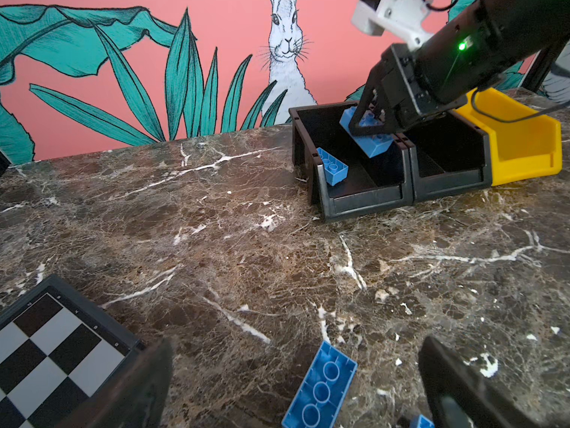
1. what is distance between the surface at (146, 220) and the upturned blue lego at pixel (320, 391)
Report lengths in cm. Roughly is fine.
~29 centimeters
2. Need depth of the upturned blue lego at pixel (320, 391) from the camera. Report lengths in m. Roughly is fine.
~0.20 meters
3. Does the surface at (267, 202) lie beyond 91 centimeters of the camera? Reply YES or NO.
NO
